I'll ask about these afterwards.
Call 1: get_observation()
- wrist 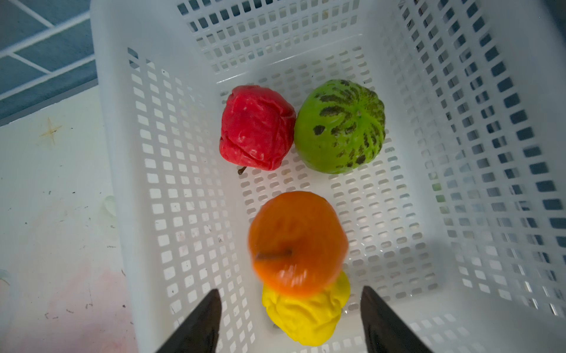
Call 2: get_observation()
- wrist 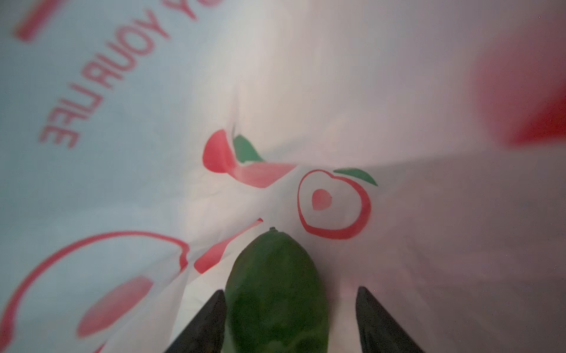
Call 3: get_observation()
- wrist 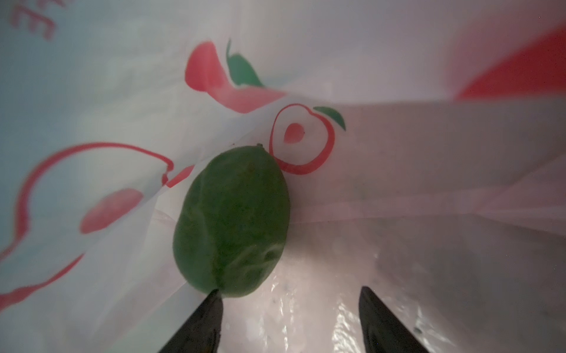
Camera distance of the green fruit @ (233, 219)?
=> roughly 100mm
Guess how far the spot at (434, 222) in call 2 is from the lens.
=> roughly 90mm
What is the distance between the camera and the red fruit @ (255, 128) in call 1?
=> roughly 161mm
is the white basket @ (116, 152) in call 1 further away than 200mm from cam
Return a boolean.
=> false
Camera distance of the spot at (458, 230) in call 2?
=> roughly 83mm
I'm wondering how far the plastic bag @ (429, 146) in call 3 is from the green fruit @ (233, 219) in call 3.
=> roughly 104mm
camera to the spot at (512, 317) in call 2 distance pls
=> roughly 69mm
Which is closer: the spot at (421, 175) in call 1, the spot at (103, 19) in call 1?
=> the spot at (103, 19) in call 1
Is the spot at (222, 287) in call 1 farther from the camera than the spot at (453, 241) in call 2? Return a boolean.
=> true
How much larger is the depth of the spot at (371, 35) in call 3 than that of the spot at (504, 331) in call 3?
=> roughly 34mm
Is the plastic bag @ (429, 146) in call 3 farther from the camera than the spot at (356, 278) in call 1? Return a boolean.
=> false
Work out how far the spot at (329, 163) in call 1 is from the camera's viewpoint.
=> roughly 158mm
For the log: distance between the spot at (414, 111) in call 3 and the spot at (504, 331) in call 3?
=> roughly 98mm
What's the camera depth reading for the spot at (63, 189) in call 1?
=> roughly 263mm
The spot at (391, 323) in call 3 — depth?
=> roughly 70mm
